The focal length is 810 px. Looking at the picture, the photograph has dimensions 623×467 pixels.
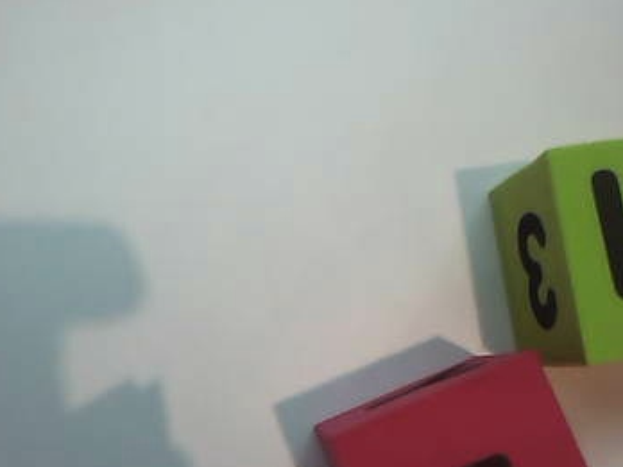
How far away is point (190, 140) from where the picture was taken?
233mm

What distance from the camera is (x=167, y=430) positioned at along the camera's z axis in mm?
220

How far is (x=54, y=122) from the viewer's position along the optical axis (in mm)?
231

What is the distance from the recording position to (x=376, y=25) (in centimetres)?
24.3

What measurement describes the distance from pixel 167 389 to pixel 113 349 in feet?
0.059

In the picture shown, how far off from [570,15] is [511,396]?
131 mm

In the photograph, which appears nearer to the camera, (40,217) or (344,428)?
(344,428)

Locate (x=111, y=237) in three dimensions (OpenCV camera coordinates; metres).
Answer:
(-0.055, 0.001, 0.227)

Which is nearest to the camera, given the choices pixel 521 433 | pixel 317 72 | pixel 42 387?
pixel 521 433

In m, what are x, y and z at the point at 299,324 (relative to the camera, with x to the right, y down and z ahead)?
(-0.003, 0.025, 0.227)

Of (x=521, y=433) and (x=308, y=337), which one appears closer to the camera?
(x=521, y=433)

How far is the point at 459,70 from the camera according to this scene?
0.243 m

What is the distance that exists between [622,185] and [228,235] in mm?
105

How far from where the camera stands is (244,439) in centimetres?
22.1

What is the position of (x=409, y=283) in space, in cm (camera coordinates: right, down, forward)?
(2.8, 1.4, 23.1)

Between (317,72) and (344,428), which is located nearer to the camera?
(344,428)

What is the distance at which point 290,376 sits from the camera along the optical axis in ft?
0.735

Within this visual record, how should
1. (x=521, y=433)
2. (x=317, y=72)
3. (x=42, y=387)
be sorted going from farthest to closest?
1. (x=317, y=72)
2. (x=42, y=387)
3. (x=521, y=433)

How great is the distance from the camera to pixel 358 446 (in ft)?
0.570

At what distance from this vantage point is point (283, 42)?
240 millimetres

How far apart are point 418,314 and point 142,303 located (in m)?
0.076

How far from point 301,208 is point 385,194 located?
0.025 meters

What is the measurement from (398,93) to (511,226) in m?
0.053
